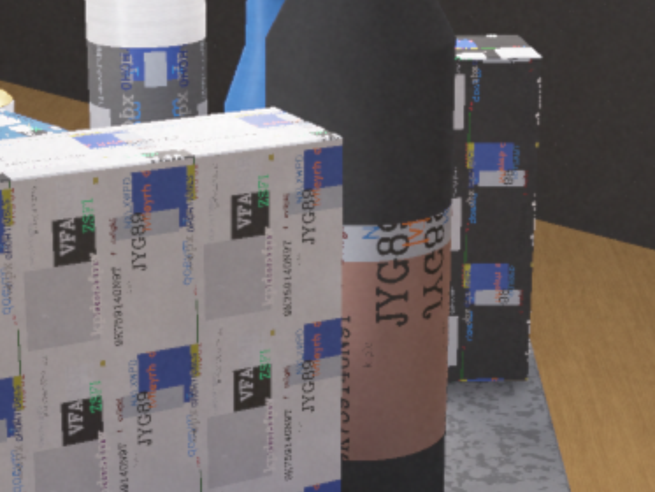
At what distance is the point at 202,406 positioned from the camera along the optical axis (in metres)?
0.608

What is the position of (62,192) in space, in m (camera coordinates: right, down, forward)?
(-0.093, -0.019, 0.557)

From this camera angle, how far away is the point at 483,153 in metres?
0.906

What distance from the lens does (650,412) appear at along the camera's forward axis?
263.3cm

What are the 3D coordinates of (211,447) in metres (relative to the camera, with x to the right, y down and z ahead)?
(-0.045, 0.078, 0.615)

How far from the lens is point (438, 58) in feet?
2.331

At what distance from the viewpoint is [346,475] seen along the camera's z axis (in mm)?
755

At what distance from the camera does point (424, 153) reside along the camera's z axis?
0.718 metres

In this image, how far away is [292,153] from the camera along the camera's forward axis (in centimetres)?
59.7

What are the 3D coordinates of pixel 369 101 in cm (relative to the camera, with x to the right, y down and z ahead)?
(1.8, -6.4, 70.0)

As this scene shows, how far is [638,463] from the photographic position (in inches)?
96.43

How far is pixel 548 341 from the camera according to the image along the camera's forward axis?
2.933m
